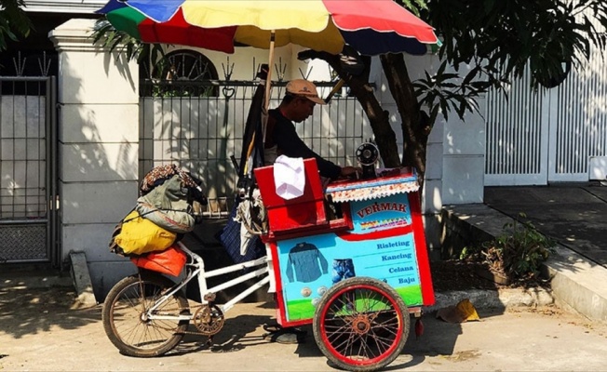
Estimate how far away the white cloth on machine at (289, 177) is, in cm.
587.9
